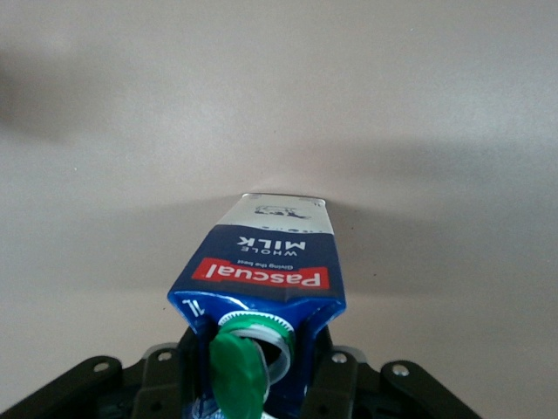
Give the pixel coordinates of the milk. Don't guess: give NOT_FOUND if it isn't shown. (262, 263)
